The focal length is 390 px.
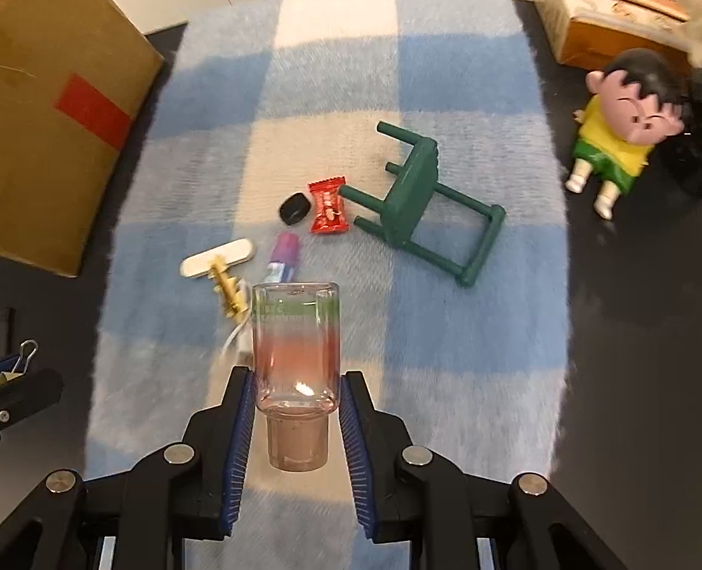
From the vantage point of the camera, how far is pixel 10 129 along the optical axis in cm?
21.0

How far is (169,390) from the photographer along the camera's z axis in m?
0.280

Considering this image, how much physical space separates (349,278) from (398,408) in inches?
3.80

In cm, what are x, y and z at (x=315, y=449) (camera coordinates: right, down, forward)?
(-1.0, 5.2, 11.5)

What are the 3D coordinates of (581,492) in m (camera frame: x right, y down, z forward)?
(0.172, 0.146, 0.217)

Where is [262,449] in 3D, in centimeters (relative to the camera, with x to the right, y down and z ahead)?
(-6.1, 12.0, 26.0)

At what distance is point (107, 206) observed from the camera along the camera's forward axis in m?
0.336

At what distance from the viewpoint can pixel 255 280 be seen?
0.289 metres

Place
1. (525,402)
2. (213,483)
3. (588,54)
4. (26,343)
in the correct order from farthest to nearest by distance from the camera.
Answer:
(26,343) > (588,54) > (525,402) > (213,483)

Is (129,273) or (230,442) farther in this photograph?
(129,273)

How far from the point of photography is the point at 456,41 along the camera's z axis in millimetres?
309

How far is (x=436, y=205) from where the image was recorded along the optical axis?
0.915 ft

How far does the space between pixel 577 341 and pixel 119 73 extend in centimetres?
48.2

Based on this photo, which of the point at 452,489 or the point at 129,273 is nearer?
the point at 452,489

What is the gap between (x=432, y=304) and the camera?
0.869 ft

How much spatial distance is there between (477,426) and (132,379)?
27.4cm

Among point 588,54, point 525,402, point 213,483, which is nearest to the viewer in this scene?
point 213,483

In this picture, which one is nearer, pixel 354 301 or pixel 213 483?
pixel 213 483

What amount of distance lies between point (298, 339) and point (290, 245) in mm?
179

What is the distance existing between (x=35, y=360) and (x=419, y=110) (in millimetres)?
457

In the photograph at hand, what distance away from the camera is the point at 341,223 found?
27.7 centimetres

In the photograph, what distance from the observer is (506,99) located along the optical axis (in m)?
0.288

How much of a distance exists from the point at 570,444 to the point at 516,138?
232 millimetres
